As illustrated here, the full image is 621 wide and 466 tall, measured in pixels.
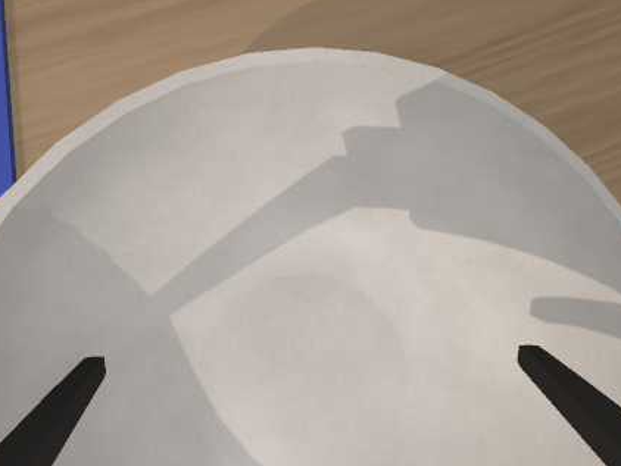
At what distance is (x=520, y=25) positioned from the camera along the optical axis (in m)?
0.170

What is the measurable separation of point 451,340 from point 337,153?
70 mm

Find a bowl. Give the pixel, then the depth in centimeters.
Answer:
(302, 335), 14.0 centimeters

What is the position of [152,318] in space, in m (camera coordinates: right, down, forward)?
(-0.046, 0.024, 0.127)

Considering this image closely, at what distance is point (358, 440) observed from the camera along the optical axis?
14.1cm

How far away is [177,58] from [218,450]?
4.82 inches

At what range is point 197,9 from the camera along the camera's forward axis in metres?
0.145

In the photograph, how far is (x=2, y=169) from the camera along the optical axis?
0.126m

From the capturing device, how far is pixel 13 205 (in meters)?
0.082

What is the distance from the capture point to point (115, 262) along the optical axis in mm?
116

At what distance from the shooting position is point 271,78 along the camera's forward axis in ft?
0.328

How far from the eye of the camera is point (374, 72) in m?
0.102

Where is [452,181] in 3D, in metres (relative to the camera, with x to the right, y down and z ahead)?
(0.040, -0.015, 0.129)
